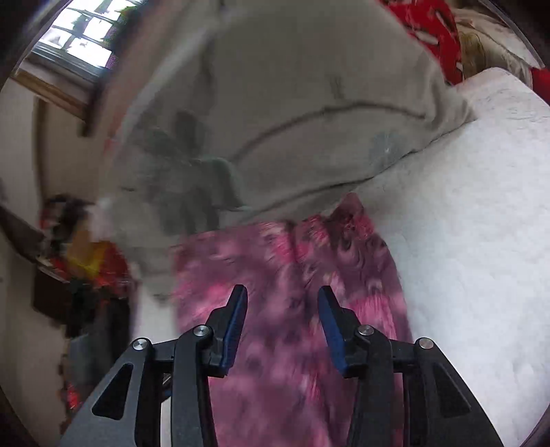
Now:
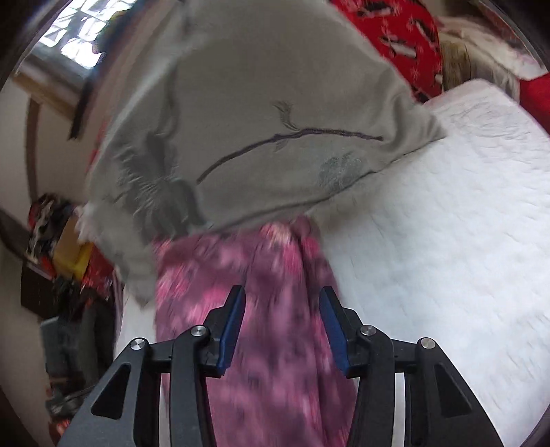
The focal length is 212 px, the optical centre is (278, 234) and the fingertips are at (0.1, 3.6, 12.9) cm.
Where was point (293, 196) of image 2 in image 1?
[340, 174]
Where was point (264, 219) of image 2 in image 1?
[307, 200]
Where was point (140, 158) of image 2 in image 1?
[166, 141]
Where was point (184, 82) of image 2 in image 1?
[221, 55]
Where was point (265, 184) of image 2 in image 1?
[311, 161]
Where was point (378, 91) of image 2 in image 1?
[418, 72]
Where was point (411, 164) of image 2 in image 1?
[450, 144]
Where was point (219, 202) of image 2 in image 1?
[258, 183]
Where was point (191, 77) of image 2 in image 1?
[229, 49]
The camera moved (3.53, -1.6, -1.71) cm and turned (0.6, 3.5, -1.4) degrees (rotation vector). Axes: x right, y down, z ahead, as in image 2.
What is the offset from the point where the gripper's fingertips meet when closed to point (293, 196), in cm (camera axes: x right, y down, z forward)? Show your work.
In image 1: (340, 174)
Lens distortion: too large to triangulate
Depth ~ 22.6 cm
Right of the camera = (x - centre x) * depth / focal length = (293 - 278) * 22.6 / 212 = 1.6 cm
Down from the camera = (y - centre y) * depth / focal length = (196 - 234) * 22.6 / 212 = -4.1 cm
From the fingertips = (right, down, depth) - fingertips = (1.6, -4.1, 22.6) - (0.1, 3.6, 12.9) = (1.5, -7.7, 9.7) cm
If I closed now, would that point be between the fingertips? no
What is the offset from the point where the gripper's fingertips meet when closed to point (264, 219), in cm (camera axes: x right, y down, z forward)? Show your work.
In image 1: (307, 200)
Lens distortion: small
With the camera's turn undone = (307, 200) rotated by (-0.6, -3.5, 1.4) degrees = (295, 203)
Parallax in x = 295 - 264 = 31 px
Pixels from centre = 295 - 278 = 17 px
Depth = (focal length * move right - pixels from centre * move ahead) / parallax = (212 * 3.53 - 17 * (-1.71)) / 31 = (748.36 - (-29.07)) / 31 = 777.43 / 31 = 25.1 cm
Right of the camera = (x - centre x) * depth / focal length = (264 - 278) * 25.1 / 212 = -1.7 cm
Down from the camera = (y - centre y) * depth / focal length = (219 - 234) * 25.1 / 212 = -1.8 cm
From the fingertips = (right, down, depth) - fingertips = (-1.7, -1.8, 25.1) - (0.1, 3.6, 12.9) = (-1.8, -5.4, 12.2) cm
If I closed now, would that point be between the fingertips? no
